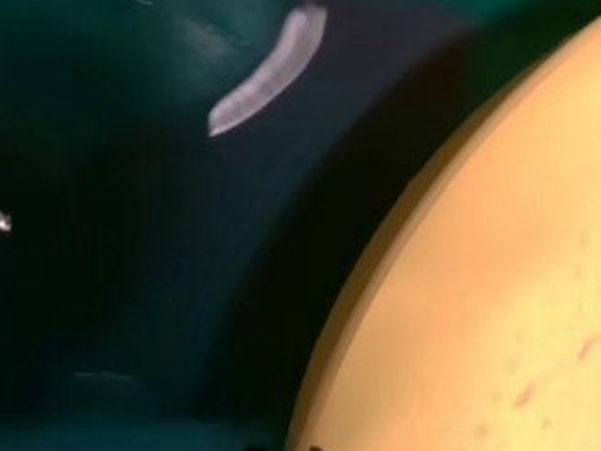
Operator: What's the depth of the spot at (x=39, y=280) in this frame? Use a full sentence.
Robot: Along the camera's viewing axis, the spot at (x=39, y=280) is 8.9 centimetres out.
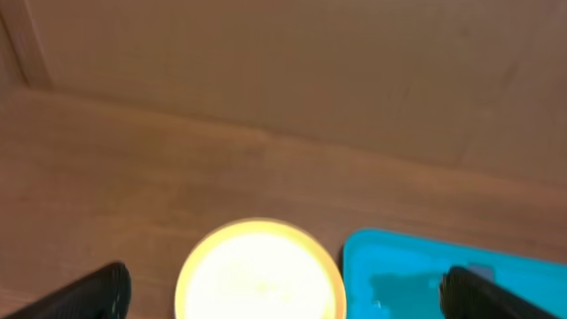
Operator: What's the depth of the spot at (x=532, y=196) in this frame? Use a full sentence.
Robot: Along the camera's viewing axis, the spot at (x=532, y=196) is 58.3 centimetres out.
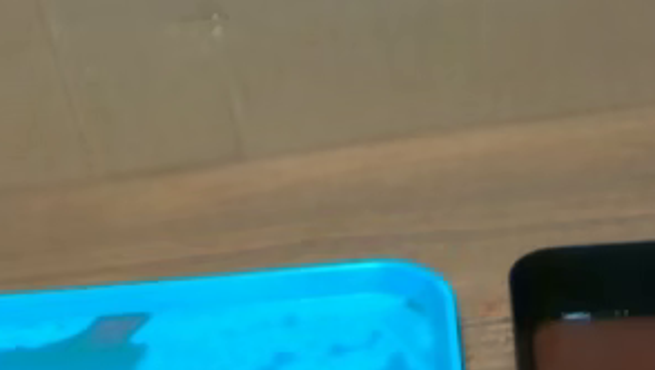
Operator: What's the depth of the spot at (x=390, y=355) in this frame? Use a full sentence.
Robot: Along the camera's viewing axis, the spot at (x=390, y=355) is 38.5 centimetres out.
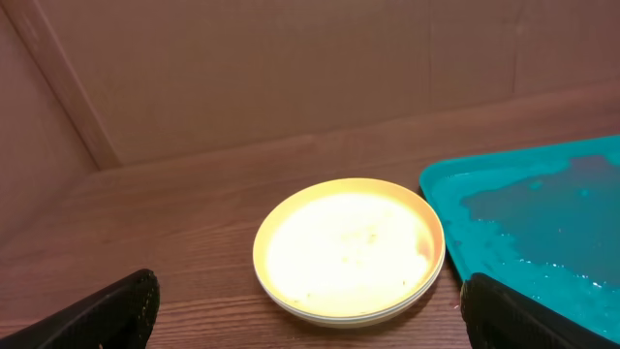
Operator: What's the depth of the spot at (x=227, y=132) in this frame? Use a full sentence.
Robot: Along the camera's viewing axis, the spot at (x=227, y=132) is 64.4 centimetres out.
